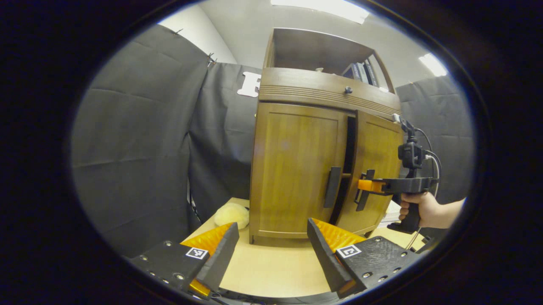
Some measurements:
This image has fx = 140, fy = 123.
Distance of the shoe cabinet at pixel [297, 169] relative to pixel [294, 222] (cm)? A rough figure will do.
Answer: 24 centimetres
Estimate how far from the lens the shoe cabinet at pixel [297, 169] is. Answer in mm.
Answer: 412 millimetres
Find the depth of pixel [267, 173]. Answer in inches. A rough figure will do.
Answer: 17 inches
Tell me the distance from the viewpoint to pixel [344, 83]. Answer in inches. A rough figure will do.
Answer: 15 inches
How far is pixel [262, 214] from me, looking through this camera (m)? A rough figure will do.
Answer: 0.44 metres
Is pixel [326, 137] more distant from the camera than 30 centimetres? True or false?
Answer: True
